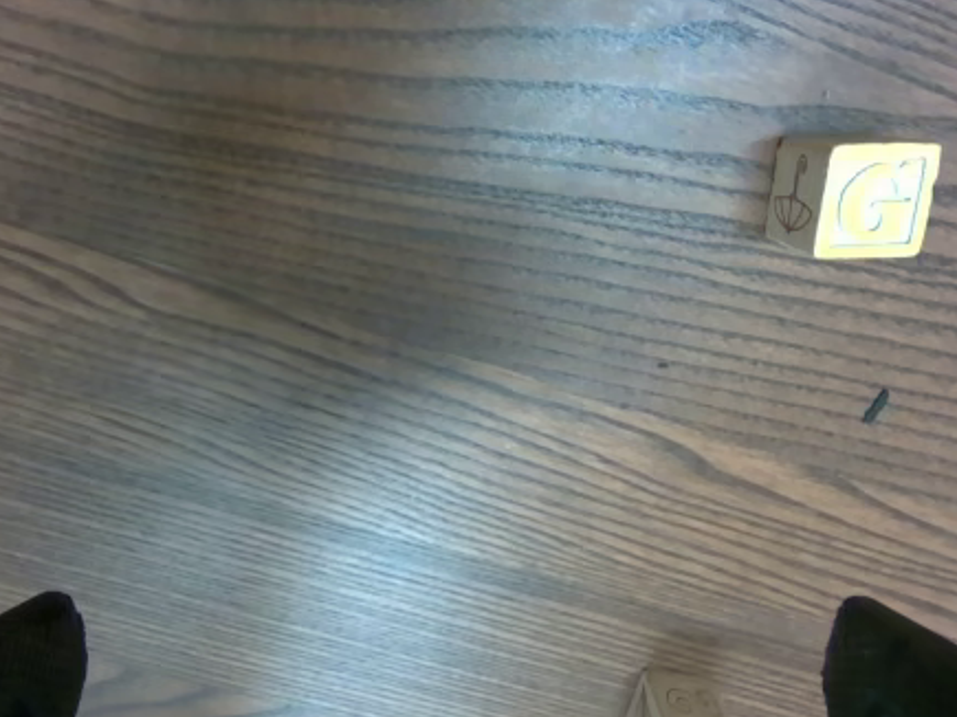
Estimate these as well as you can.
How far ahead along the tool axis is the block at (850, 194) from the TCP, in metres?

~0.12 m

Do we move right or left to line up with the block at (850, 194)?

right

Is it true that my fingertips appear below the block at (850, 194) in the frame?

yes

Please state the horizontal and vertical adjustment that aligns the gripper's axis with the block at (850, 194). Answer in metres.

right 0.11 m; up 0.03 m

